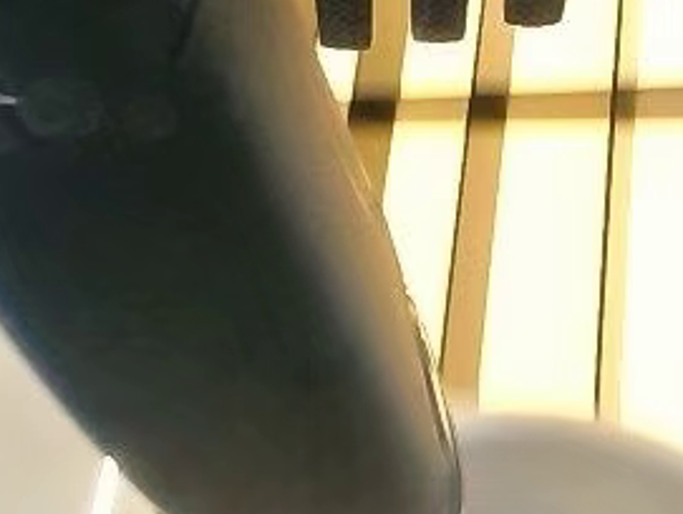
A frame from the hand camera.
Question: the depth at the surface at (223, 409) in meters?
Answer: 0.077 meters

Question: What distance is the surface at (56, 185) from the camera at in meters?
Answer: 0.057 meters

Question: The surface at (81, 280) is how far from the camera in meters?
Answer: 0.064 meters

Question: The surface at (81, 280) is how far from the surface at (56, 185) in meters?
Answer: 0.010 meters

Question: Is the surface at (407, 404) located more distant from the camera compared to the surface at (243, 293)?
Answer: Yes

